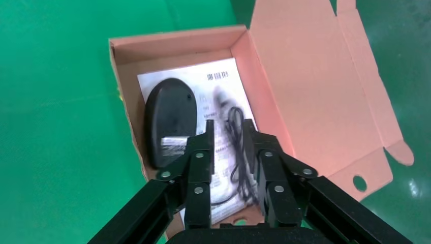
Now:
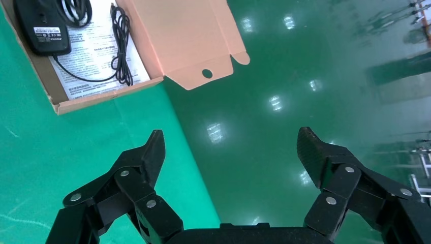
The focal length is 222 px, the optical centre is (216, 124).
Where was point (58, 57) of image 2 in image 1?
hidden
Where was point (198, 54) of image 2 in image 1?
[343, 152]
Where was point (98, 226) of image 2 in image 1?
on the gripper
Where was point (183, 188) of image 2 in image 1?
out of view
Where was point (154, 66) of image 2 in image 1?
hidden
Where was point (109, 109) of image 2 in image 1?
hidden
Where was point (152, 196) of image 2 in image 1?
on the gripper
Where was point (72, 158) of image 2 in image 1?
out of view
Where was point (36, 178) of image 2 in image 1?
out of view
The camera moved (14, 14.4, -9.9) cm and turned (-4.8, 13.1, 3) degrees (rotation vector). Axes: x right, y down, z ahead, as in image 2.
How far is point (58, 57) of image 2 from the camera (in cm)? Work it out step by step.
Same point in image 1: hidden, so can't triangulate
Estimated depth ≈ 35.2 cm
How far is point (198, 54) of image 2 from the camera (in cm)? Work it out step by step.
Same point in image 1: (343, 152)
Lens distortion: small
With the camera's turn undone = (343, 152) rotated by (4.8, -13.1, -3) degrees = (283, 127)
Disparity in x = 283 - 198 = 85 px
Pixels from centre = 283 - 216 = 67 px
Depth = (focal length · move right - pixels from centre · move ahead) / disparity = (222 · 14 - 67 · (-9.9)) / 85 = (3108 - (-663.3)) / 85 = 3771.3 / 85 = 44.4 cm
